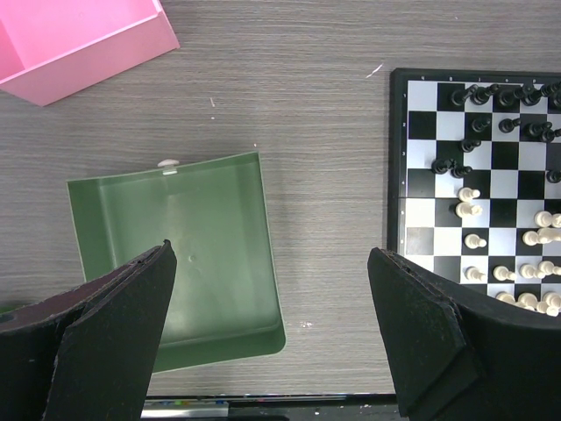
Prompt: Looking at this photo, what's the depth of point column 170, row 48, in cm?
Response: about 37.3 centimeters

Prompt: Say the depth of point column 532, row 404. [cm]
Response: about 6.0 centimeters

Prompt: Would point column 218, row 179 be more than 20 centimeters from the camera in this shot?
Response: yes

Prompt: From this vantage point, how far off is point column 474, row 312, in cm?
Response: about 7.4 centimeters

